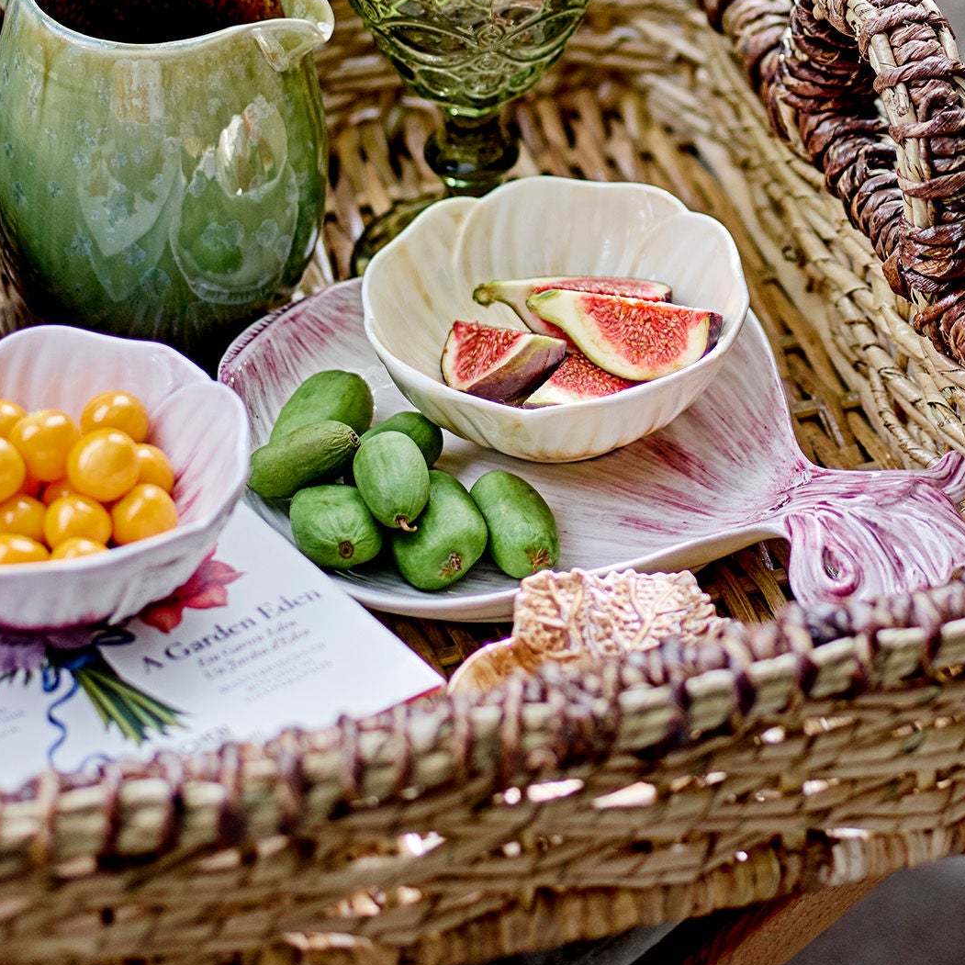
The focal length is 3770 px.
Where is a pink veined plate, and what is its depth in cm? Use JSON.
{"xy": [647, 479], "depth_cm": 120.9}
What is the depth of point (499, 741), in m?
1.013
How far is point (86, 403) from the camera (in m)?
1.151
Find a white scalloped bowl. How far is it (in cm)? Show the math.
Position in the image: (546, 252)
Endpoints: (370, 320), (743, 281)
Size in the image = sqrt((743 - 370)**2 + (320 - 281)**2) = 375 px
Actual size ~ 12.4 cm
Distance from the camera = focal length * actual size / size in the image = 3770 * 12.4 / 375 = 124.7 cm
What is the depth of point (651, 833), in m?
1.050
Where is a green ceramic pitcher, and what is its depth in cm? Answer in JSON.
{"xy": [148, 117], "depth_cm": 118.2}
